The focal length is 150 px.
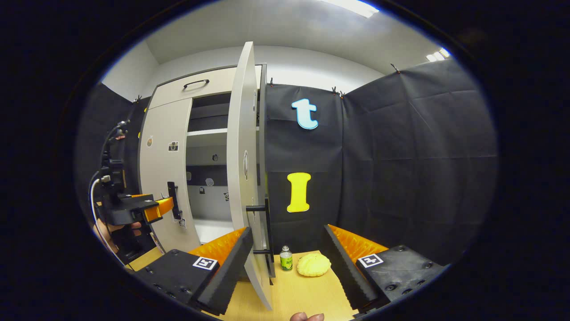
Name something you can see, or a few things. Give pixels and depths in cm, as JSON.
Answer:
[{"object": "small bottle", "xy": [285, 259], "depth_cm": 54.9}, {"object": "yellow bun", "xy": [314, 265], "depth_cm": 48.1}]

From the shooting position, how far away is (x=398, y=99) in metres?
0.535

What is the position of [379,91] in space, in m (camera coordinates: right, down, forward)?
(0.587, -0.513, 0.647)

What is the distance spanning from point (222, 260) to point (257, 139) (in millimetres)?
369

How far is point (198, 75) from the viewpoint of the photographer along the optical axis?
36.6 centimetres

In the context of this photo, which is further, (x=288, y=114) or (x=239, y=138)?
(x=288, y=114)

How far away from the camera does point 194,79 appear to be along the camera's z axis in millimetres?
362

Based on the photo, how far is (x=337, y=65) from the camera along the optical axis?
1234 mm

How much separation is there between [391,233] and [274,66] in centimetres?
173.0

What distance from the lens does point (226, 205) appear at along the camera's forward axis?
0.640 m

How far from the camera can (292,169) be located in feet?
2.896

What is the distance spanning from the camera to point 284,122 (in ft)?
2.899

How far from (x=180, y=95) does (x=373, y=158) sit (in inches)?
39.66

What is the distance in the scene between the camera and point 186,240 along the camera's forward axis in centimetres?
32.4

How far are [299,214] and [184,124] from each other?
84.4 centimetres

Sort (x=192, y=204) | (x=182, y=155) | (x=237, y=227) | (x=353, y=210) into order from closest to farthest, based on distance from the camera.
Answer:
(x=237, y=227) → (x=182, y=155) → (x=192, y=204) → (x=353, y=210)

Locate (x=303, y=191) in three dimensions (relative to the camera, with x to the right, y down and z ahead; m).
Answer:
(0.112, 0.202, 0.893)
